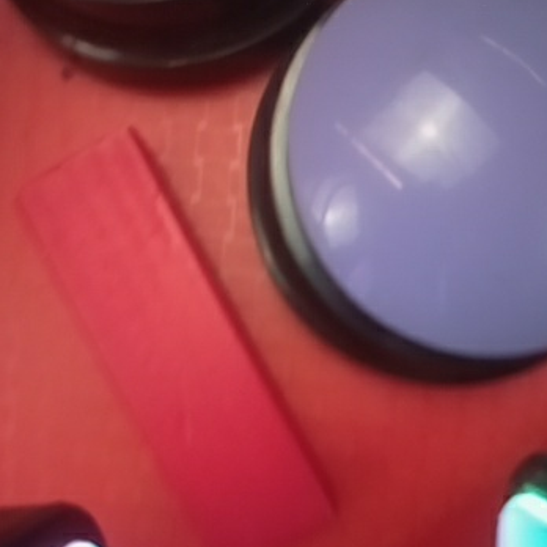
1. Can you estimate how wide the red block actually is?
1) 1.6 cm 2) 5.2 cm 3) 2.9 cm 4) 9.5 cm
3)
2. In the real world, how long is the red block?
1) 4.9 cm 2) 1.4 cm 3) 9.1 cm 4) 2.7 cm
3)
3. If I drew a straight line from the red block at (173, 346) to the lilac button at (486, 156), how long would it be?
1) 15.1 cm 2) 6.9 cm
2)
